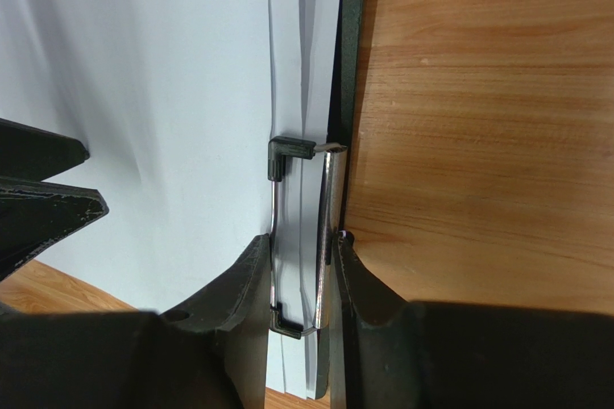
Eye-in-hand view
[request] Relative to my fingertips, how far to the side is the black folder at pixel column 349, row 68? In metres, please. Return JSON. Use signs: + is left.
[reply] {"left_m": -0.018}
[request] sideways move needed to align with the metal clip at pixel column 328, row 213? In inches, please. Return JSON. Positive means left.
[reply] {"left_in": -0.5}
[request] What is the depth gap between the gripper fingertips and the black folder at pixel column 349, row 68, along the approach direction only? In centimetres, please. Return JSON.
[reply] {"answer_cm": 2.8}
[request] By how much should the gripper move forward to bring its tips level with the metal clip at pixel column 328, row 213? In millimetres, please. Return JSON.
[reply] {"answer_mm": 5}
